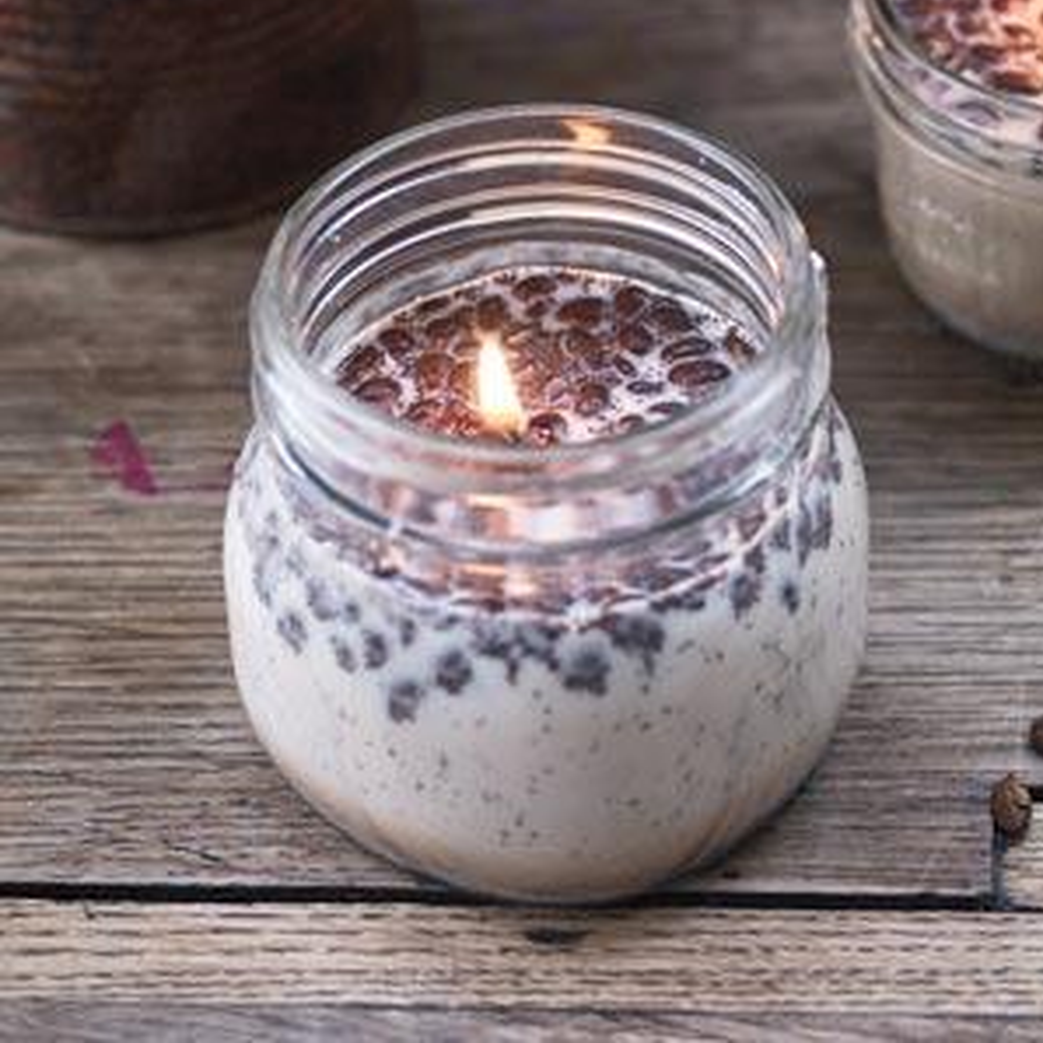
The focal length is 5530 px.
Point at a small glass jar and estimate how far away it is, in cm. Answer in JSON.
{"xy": [561, 558], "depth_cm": 78.5}
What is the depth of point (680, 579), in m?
0.791
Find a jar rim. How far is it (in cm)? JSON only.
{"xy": [530, 460], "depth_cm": 77.6}
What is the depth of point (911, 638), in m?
0.859
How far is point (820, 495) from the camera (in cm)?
81.3
